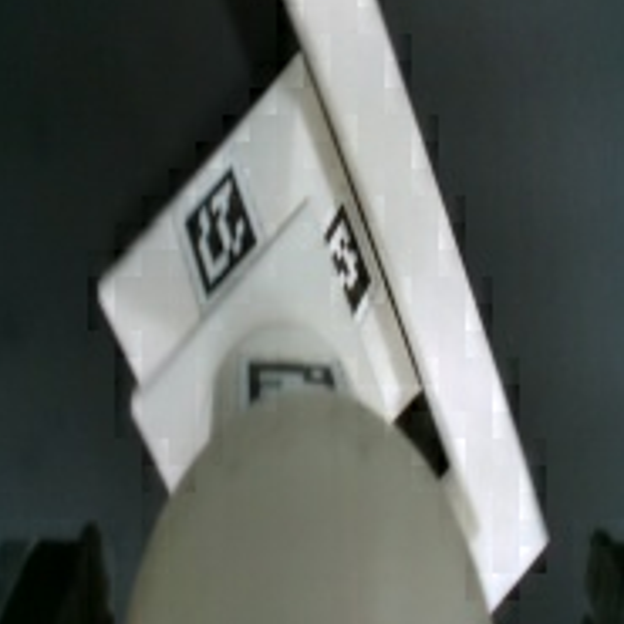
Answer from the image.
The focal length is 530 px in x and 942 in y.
distance from camera to the point at [484, 423] - 188 mm.
camera-nearest of the point at [413, 467] and the point at [433, 463] - The point at [413, 467].
the point at [45, 1] depth from viewpoint - 177 mm.
the point at [517, 126] vs the point at [328, 335] closest - The point at [328, 335].
the point at [308, 575] depth estimate - 70 mm.
spatial distance the point at [45, 1] to the point at [433, 463] - 174 mm.
